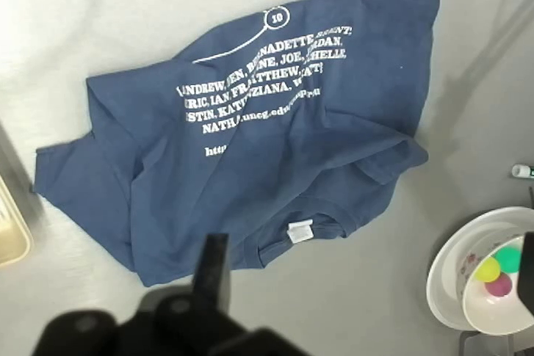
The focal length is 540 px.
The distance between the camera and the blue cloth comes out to 66.2 centimetres.
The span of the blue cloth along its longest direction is 49.2 centimetres.
